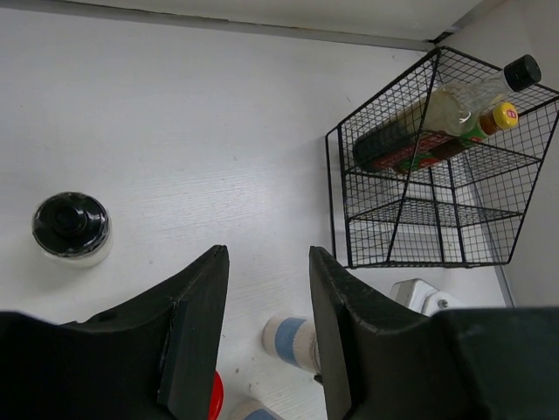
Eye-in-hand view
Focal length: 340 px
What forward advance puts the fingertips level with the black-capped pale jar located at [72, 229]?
It's 8.2 cm.

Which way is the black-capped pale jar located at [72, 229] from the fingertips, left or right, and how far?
Approximately 16.3 cm left.

